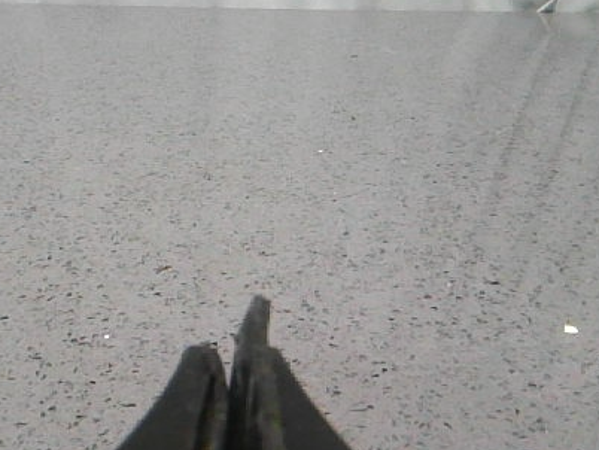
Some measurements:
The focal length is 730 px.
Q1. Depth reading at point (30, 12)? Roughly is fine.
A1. 703 mm

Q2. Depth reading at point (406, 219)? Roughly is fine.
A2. 335 mm

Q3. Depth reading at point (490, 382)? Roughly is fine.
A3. 235 mm

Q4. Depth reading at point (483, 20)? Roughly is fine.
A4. 733 mm

